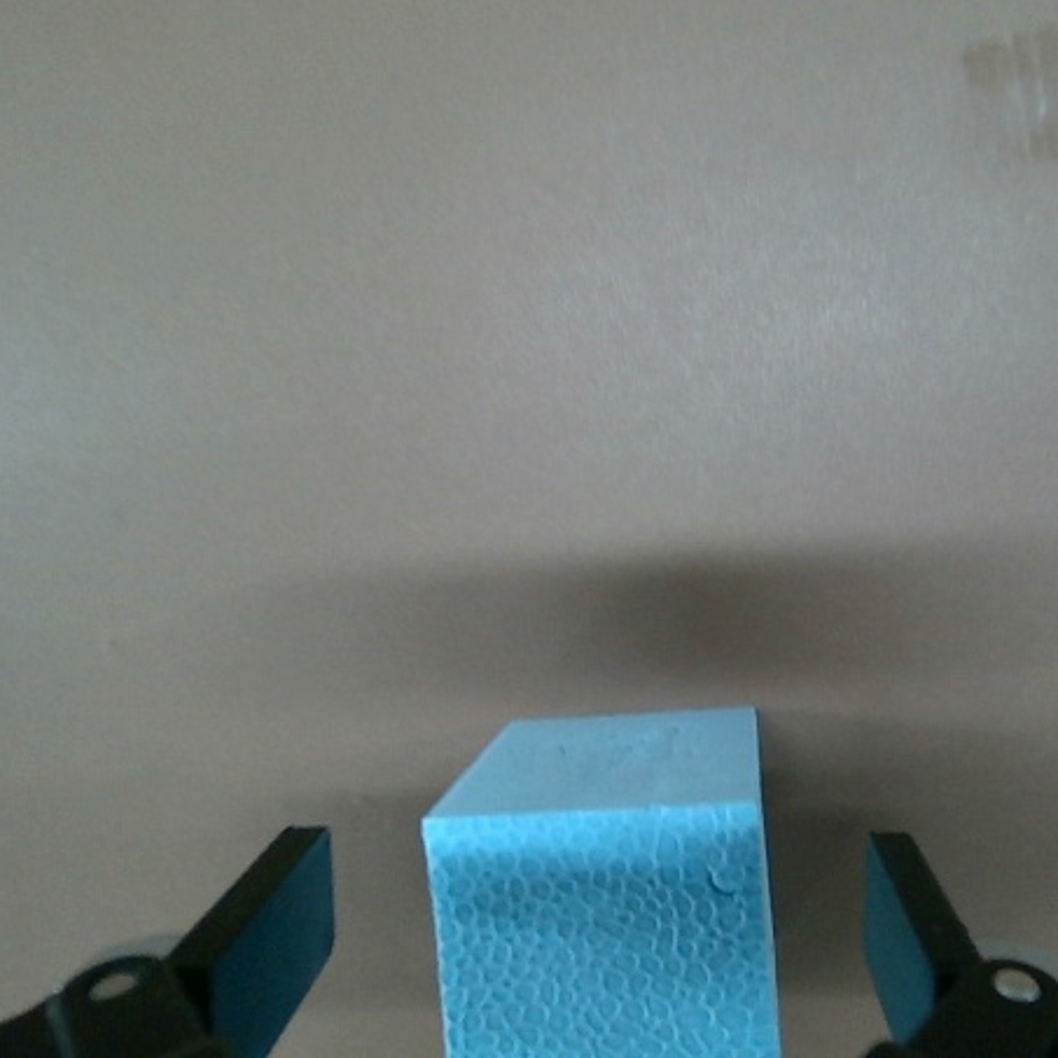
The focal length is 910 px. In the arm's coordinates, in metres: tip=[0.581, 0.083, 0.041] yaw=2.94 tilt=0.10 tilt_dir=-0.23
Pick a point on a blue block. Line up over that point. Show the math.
Blue block: pixel (606, 909)
Going straight down, the gripper lands at: (602, 849)
Gap right in the picture ≈ 0.003 m
Gap up in the picture ≈ -0.003 m
Picture right, in the arm's axes = (cos(yaw), sin(yaw)) = (cos(2.94), sin(2.94)) = (-0.980, 0.200)
Picture up, in the arm's axes = (-sin(yaw), cos(yaw)) = (-0.200, -0.980)
Move = gap right * picture right + gap up * picture up = 0.003 * (-0.980, 0.200) + (-0.003) * (-0.200, -0.980) = (-0.002, 0.004) m
Goal = tip + move = (0.581, 0.083) + (-0.002, 0.004) = (0.579, 0.087) m
Distance to move = sqrt((-0.002)^2 + 0.004^2) = 0.004 m
Already lined up (within 0.02 m)? 0.004 < 0.02, so yes
